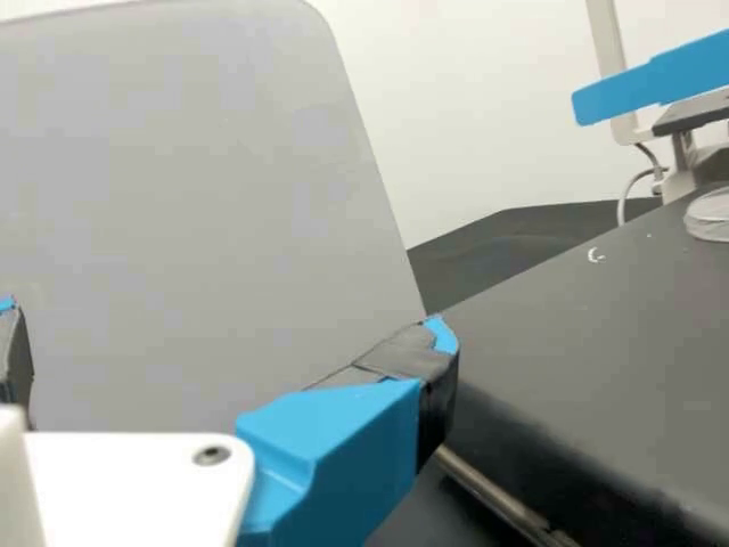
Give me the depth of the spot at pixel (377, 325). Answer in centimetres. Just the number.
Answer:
37.7
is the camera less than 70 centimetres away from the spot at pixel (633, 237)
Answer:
yes
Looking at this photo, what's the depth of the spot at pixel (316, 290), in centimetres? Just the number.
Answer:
35.3
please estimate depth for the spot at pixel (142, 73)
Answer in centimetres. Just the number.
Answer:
29.9
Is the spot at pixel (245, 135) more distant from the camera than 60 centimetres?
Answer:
no
